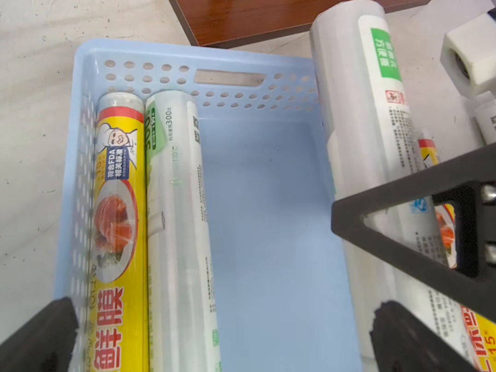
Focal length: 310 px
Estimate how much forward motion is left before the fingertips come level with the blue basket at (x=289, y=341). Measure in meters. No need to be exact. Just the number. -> 0.10
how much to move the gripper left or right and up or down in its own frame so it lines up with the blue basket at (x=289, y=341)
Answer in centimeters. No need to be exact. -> 5 right, 17 down
